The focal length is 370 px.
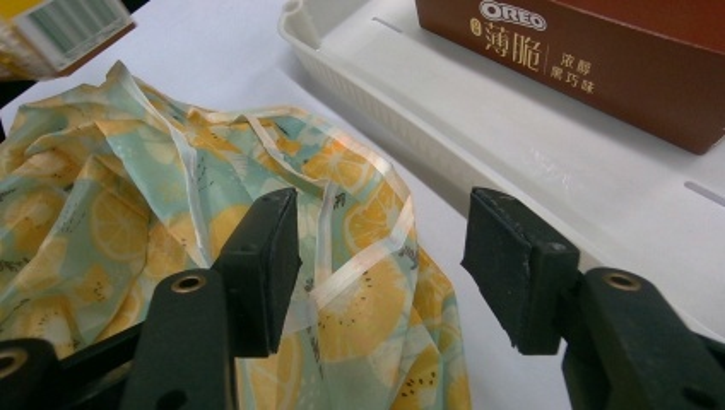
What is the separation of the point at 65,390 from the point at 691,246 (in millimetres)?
212

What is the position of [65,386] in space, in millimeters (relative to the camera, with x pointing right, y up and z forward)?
(-48, -29, 60)

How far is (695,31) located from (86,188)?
30.1 centimetres

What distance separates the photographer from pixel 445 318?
0.170 meters

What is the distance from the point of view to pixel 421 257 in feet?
0.570

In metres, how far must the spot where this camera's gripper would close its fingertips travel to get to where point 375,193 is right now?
0.063

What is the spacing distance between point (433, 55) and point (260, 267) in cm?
22.6

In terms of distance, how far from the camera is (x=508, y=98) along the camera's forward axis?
0.722 feet

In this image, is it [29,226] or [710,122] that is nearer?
[710,122]

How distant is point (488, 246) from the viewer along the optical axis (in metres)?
0.094

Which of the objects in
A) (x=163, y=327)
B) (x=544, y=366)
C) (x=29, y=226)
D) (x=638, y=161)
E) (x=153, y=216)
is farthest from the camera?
(x=153, y=216)

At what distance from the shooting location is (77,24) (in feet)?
0.477

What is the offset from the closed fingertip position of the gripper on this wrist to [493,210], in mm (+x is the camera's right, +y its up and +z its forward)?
(24, 5, -20)

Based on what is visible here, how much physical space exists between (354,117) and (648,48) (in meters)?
0.158

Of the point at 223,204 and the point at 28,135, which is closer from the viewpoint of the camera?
the point at 223,204

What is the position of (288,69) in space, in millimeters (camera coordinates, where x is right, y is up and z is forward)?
(-59, 110, 300)

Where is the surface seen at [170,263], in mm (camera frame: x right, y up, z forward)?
(-125, -39, 242)

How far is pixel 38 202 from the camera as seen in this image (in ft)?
0.703

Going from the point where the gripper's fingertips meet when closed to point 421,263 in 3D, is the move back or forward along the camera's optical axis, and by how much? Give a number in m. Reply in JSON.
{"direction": "forward", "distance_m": 0.059}

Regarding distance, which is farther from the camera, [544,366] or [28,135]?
[28,135]

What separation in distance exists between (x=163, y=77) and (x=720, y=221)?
1.355ft

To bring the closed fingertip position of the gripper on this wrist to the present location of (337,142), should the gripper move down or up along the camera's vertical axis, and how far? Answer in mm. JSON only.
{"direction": "up", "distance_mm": 41}

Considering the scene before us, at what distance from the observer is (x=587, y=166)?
18.7 centimetres

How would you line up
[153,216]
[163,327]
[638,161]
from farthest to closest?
[153,216], [638,161], [163,327]

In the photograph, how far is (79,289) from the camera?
0.208 m

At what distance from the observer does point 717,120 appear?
15.4cm

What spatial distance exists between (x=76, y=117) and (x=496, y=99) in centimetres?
24.1
